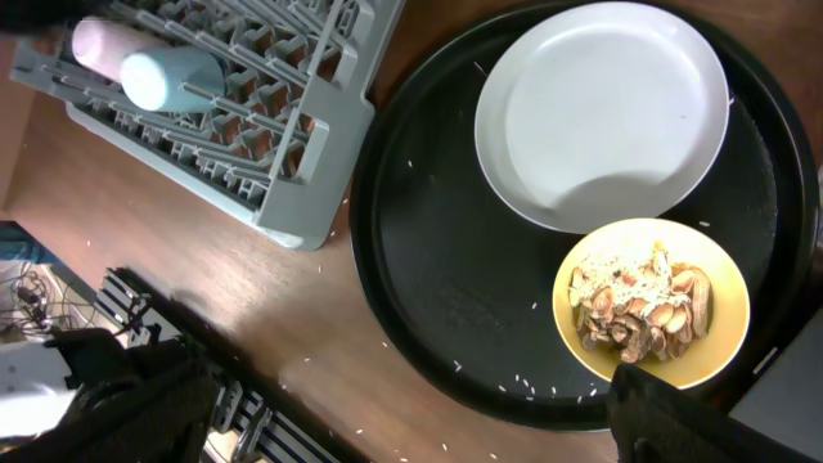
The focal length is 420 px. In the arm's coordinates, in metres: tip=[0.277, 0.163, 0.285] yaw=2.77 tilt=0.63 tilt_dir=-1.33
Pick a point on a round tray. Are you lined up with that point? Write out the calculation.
Round tray: at (437, 283)
Spot straight below the gripper: (541, 294)
Gap right in the image ≈ -0.096 m
Gap up in the image ≈ 0.008 m
Image right, in the arm's axes = (cos(yaw), sin(yaw)) = (cos(2.77), sin(2.77)) = (-0.932, 0.363)
Image up, in the arm's axes = (-sin(yaw), cos(yaw)) = (-0.363, -0.932)
Move = gap right · image right + gap up · image up = -0.096 · (-0.932, 0.363) + 0.008 · (-0.363, -0.932) = (0.087, -0.042) m
Goal = tip + move = (0.277, 0.163) + (0.087, -0.042) = (0.364, 0.121) m
Distance to move = √(0.087² + (-0.042)²) = 0.097 m
Lined up (within 0.02 m)? 0.097 ≥ 0.02, so no
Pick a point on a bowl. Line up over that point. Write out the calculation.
Bowl: at (653, 309)
Spot straight below the gripper: (541, 294)
Gap right in the image ≈ 0.083 m
Gap up in the image ≈ -0.007 m
Image right, in the arm's axes = (cos(yaw), sin(yaw)) = (cos(2.77), sin(2.77)) = (-0.932, 0.363)
Image up, in the arm's axes = (-sin(yaw), cos(yaw)) = (-0.363, -0.932)
Move = gap right · image right + gap up · image up = 0.083 · (-0.932, 0.363) + (-0.007) · (-0.363, -0.932) = (-0.075, 0.037) m
Goal = tip + move = (0.277, 0.163) + (-0.075, 0.037) = (0.202, 0.200) m
Distance to move = √((-0.075)² + 0.037²) = 0.084 m
Lined up to begin with (within 0.02 m)? 0.084 ≥ 0.02, so no
